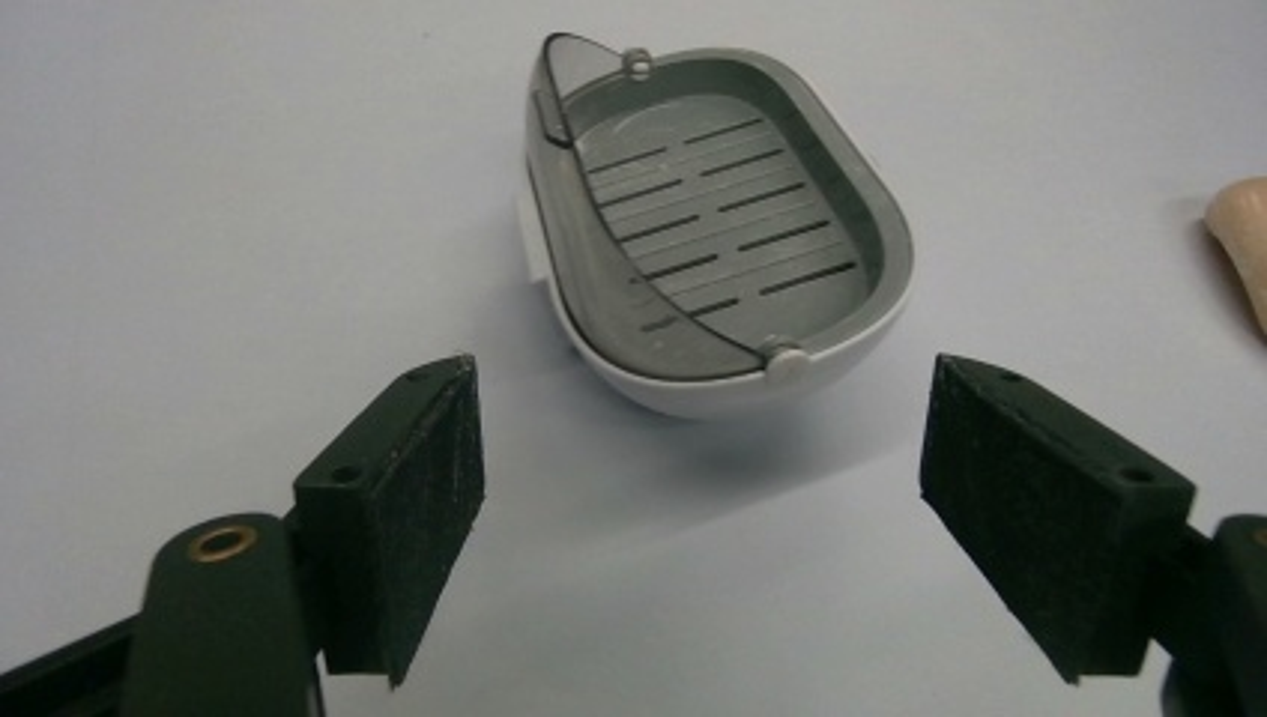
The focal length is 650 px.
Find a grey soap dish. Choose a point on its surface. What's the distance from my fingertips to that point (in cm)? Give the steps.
Where the fingertips would meet: pixel (689, 401), depth ≈ 11.4 cm
Grey soap dish: pixel (718, 237), depth ≈ 17.8 cm
Ahead = object depth − fingertip depth = 17.8 − 11.4 = 6.4 cm
Right of the fingertips ≈ 1.4 cm
Down from the fingertips ≈ -4.1 cm
Straight-line distance = √(ahead² + right² + down²) = √(6.4² + 1.4² + (-4.1)²) = 7.7 cm
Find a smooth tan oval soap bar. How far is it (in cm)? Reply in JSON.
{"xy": [1232, 216], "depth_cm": 23.6}
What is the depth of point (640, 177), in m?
0.197
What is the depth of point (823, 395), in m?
0.191
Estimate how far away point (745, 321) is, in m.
0.160
